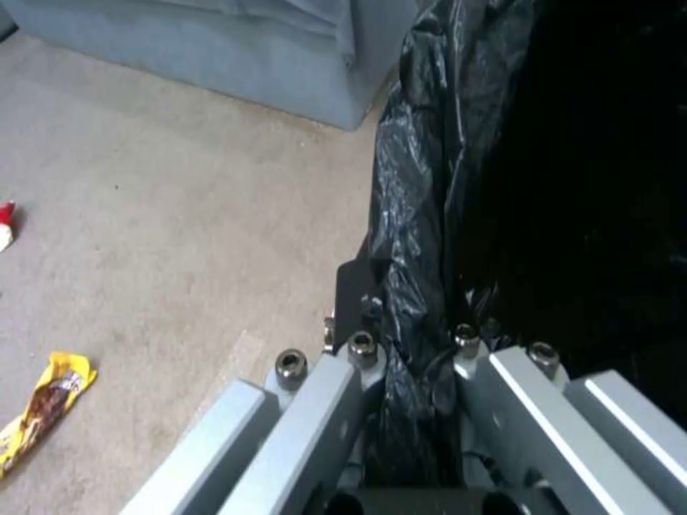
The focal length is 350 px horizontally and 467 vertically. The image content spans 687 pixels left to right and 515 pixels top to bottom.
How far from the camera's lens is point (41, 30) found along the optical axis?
115.1cm

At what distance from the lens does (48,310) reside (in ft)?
2.132

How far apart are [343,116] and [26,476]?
0.675m

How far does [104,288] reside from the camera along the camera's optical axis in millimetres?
651

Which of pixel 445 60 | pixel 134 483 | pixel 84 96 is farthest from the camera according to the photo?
pixel 84 96

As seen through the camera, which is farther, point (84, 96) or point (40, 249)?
point (84, 96)

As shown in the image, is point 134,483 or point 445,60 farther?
point 134,483

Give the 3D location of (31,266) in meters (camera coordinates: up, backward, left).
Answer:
(-0.006, -0.713, 0.640)

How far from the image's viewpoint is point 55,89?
102.6 cm

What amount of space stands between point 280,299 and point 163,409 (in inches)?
8.29

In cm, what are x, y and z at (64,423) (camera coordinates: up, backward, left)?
(-18.7, -53.9, 43.3)

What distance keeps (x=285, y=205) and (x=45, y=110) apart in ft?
2.759

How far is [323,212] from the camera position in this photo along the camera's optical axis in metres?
0.639

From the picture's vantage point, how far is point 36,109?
99.4cm

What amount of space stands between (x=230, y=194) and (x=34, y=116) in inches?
28.75

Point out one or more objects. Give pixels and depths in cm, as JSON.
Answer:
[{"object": "yellow wrapper", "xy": [42, 410], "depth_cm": 53.2}]

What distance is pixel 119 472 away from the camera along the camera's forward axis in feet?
1.607

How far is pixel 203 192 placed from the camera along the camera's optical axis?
2.359 feet
